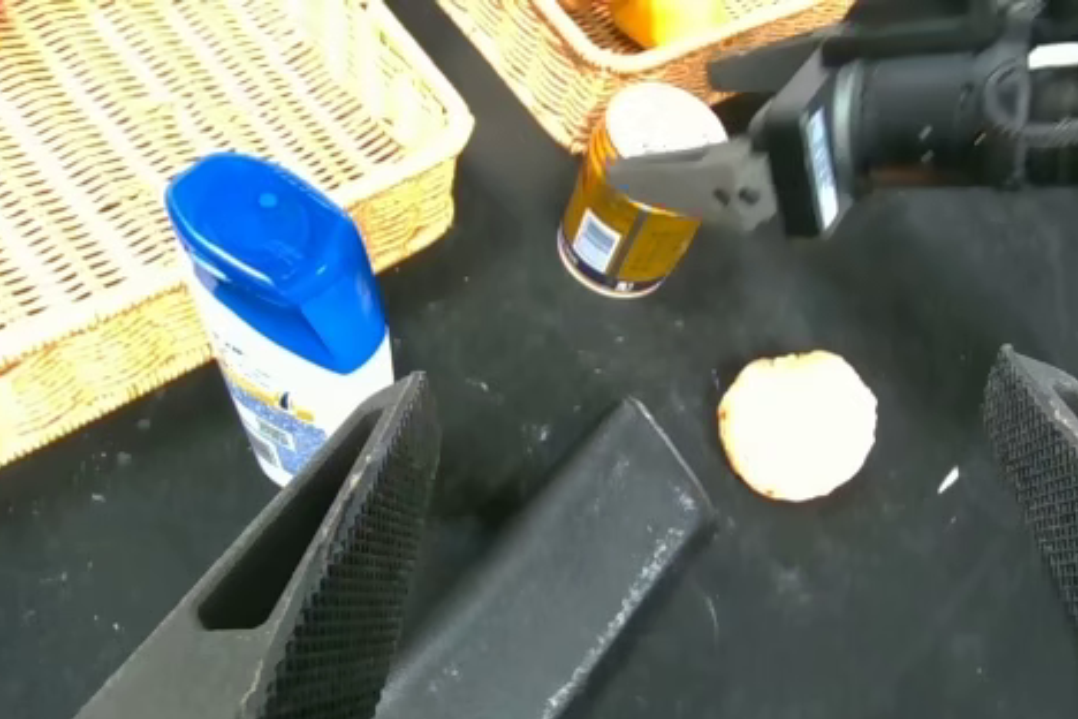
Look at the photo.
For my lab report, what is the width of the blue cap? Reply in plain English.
The blue cap has a width of 3.6 cm.

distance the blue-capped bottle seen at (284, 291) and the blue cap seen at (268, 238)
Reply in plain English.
As the crow flies, the blue-capped bottle seen at (284, 291) to the blue cap seen at (268, 238) is 1.3 cm.

